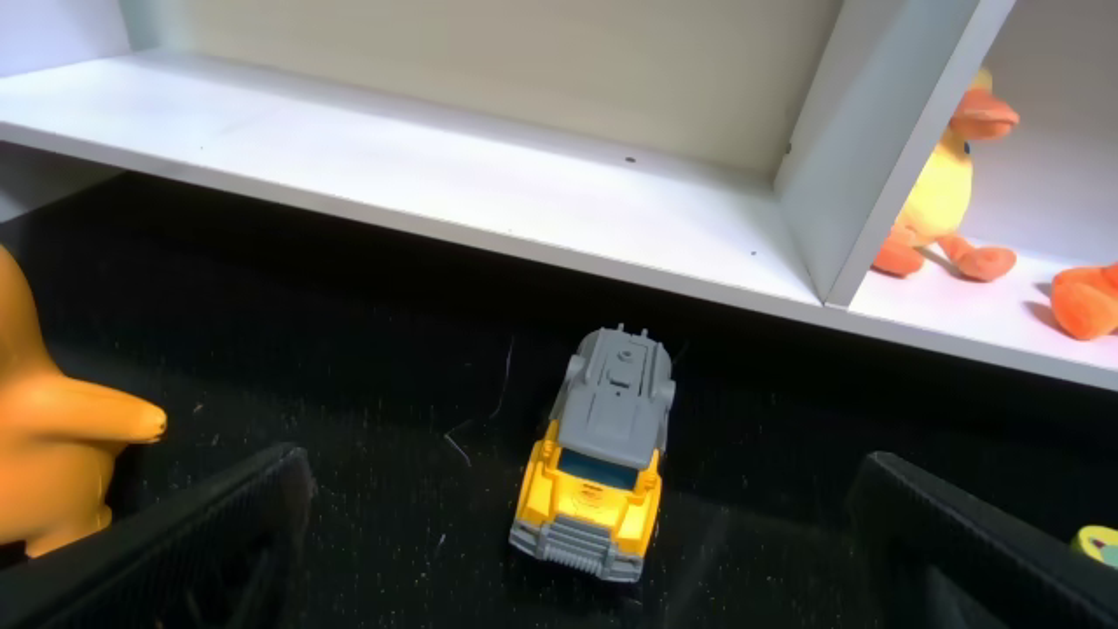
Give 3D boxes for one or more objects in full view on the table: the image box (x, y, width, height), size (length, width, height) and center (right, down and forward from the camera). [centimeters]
yellow gray toy truck: [510, 327, 164, 255], [9.0, 5.4, 7.0], [1.6, 6.3, 25.4] cm

